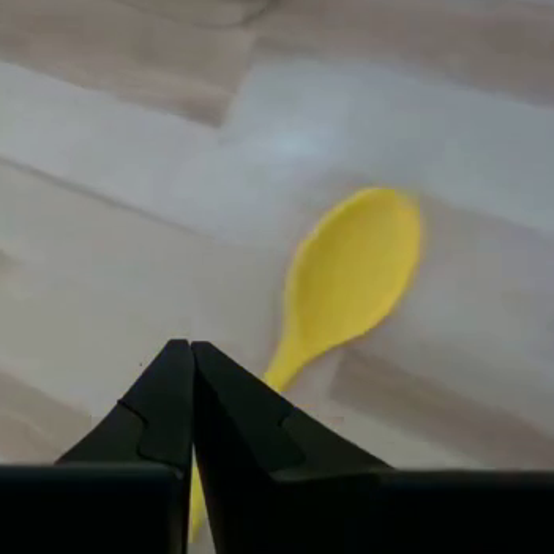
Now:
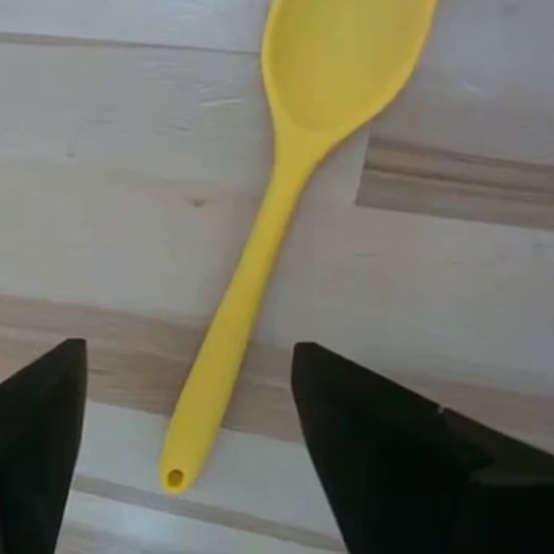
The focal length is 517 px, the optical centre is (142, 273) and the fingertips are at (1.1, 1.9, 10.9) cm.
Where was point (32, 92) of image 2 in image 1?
[100, 238]
